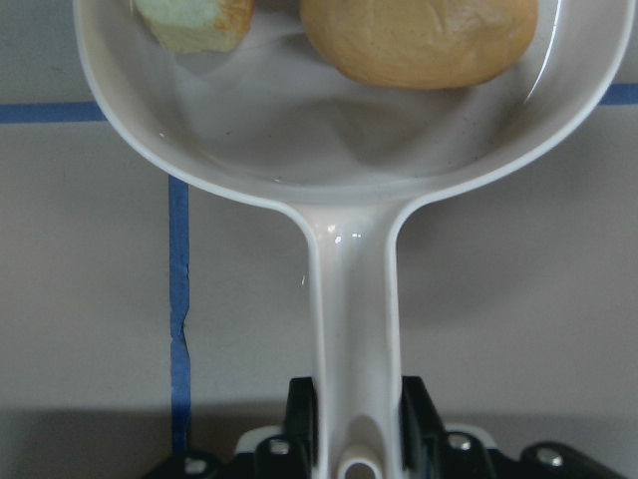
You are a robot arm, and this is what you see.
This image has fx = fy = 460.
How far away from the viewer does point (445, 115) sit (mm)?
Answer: 227 millimetres.
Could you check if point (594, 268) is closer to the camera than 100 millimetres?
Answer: No.
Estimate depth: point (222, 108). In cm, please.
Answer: 23.3 centimetres.
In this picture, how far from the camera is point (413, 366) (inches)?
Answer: 9.0 inches.
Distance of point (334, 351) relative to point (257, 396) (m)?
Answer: 0.092 metres.
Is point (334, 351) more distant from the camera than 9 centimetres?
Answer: Yes.
